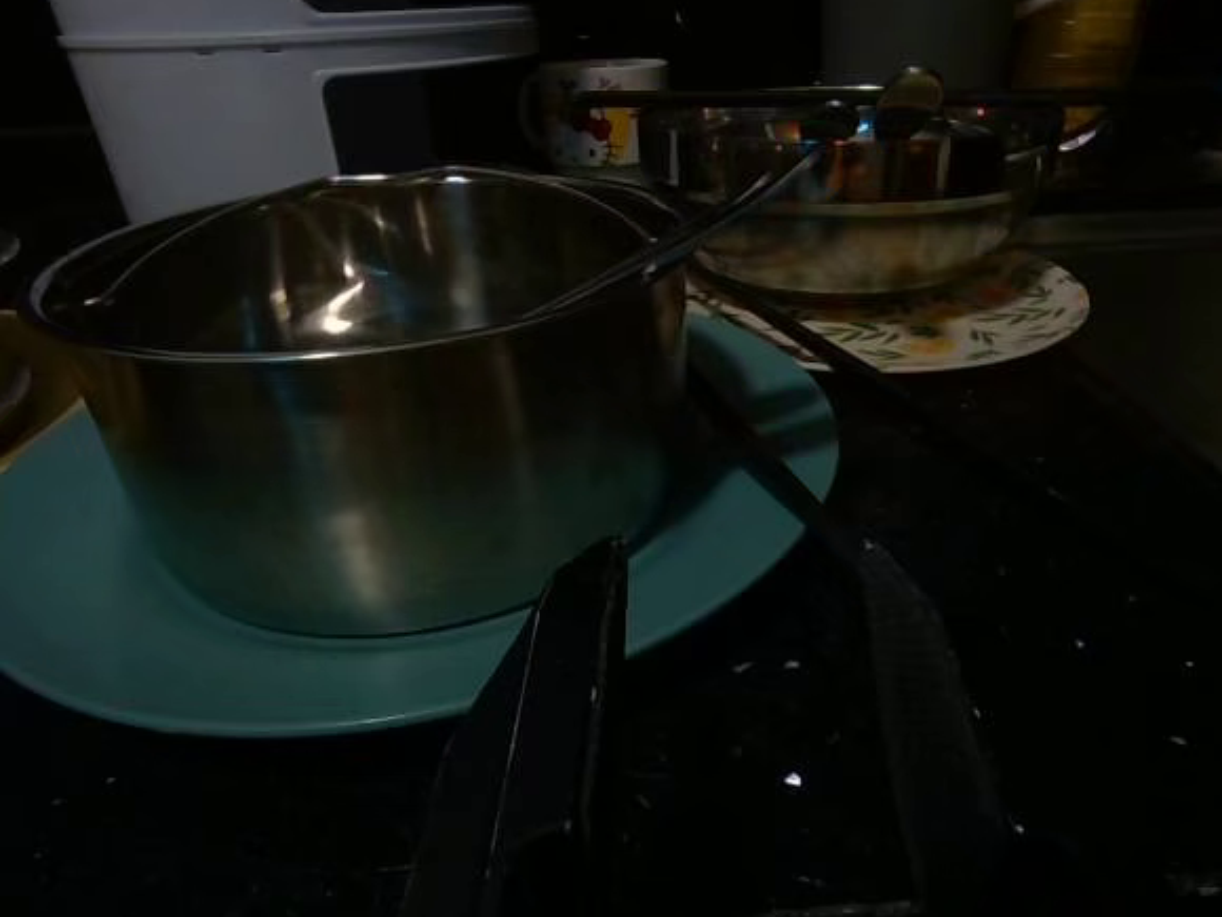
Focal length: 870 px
so where's the small cartoon mug relative to the camera? x, y, z please, in millimeters, axes x forward, y right, z up.
=> (536, -51, 186)
